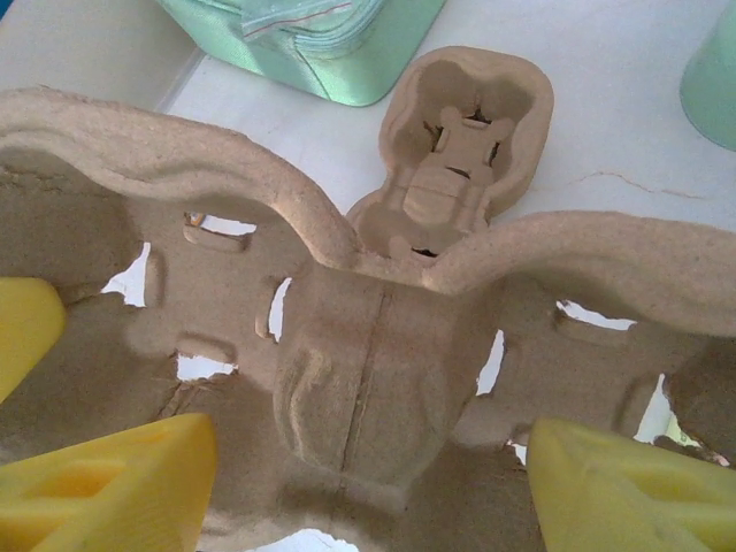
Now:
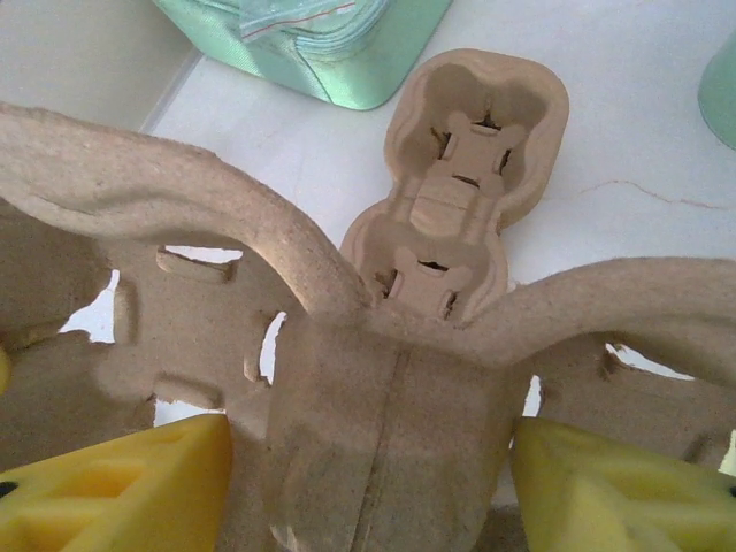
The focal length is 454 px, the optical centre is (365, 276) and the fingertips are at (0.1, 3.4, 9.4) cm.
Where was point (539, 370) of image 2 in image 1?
[503, 325]
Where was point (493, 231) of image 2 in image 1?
[482, 218]
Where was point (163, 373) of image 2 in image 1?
[185, 332]
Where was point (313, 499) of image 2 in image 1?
[315, 408]
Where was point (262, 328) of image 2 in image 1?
[272, 291]
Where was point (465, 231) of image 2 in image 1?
[455, 219]
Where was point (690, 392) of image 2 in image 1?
[623, 340]
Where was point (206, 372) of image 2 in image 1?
[222, 330]
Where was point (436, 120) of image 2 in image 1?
[429, 114]
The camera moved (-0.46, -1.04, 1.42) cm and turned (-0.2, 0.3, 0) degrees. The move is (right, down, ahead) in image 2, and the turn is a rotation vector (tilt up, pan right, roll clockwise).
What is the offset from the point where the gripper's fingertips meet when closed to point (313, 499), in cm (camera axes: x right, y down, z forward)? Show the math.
Match in image 1: (315, 408)
Lens distortion: small
Without the rotation = (315, 408) rotated by (0.2, -0.3, 0) degrees = (313, 406)
Shift in y = 406 - 499 = -93 px
Pixels from centre = 406 - 276 = 130 px
Depth = (focal length * move down - pixels from centre * move ahead) / shift = (454 * (-1.04) - 130 * 1.42) / (-93) = (-472.16 - 184.6) / (-93) = -656.76 / (-93) = 7.1 cm
Right of the camera = (x - centre x) * depth / focal length = (313 - 365) * 7.1 / 454 = -0.8 cm
Down from the camera = (y - centre y) * depth / focal length = (499 - 276) * 7.1 / 454 = 3.5 cm
From the fingertips = (right, down, depth) - fingertips = (-0.8, 3.5, 7.1) - (0.1, 3.4, 9.4) = (-0.9, 0.1, -2.3) cm
Is that point where the fingertips would close? yes
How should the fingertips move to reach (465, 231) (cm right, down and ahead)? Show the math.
Match in image 1: (455, 219)
Lens distortion: small
Without the rotation = (455, 219) rotated by (0.2, -0.3, 0) degrees = (453, 217)
Shift in y = 217 - 231 = -14 px
Pixels from centre = 217 - 276 = -59 px
Depth = (focal length * move down - pixels from centre * move ahead) / shift = (454 * (-1.04) - (-59) * 1.42) / (-14) = (-472.16 - (-83.78)) / (-14) = -388.38 / (-14) = 27.7 cm
Right of the camera = (x - centre x) * depth / focal length = (465 - 365) * 27.7 / 454 = 6.1 cm
Down from the camera = (y - centre y) * depth / focal length = (231 - 276) * 27.7 / 454 = -2.7 cm
From the fingertips = (right, down, depth) - fingertips = (6.1, -2.7, 27.7) - (0.1, 3.4, 9.4) = (6.0, -6.1, 18.3) cm
Is that point where the fingertips would close? no
